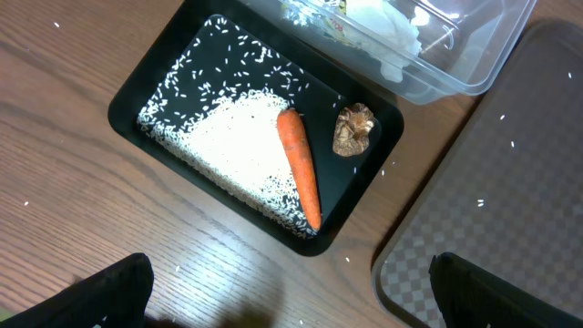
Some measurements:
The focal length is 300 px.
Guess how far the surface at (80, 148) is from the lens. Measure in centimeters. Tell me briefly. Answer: The surface at (80, 148) is at a depth of 34.5 centimeters.
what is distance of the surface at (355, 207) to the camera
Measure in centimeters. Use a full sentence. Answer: Measured from the camera, the surface at (355, 207) is 35.0 centimeters away.
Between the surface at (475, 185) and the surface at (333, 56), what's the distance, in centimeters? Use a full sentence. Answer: The segment joining the surface at (475, 185) and the surface at (333, 56) has a length of 22.8 centimeters.
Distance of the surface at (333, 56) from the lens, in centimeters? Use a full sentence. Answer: The distance between the lens and the surface at (333, 56) is 35.3 centimeters.
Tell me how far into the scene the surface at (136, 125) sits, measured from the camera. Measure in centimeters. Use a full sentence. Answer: The z-distance from the camera to the surface at (136, 125) is 34.4 centimeters.
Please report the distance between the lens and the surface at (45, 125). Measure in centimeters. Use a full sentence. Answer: The distance from the camera to the surface at (45, 125) is 34.5 centimeters.
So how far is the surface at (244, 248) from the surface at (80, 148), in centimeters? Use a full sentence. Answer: The 3D distance between the surface at (244, 248) and the surface at (80, 148) comes to 22.6 centimeters.
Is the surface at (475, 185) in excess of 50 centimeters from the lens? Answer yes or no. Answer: no
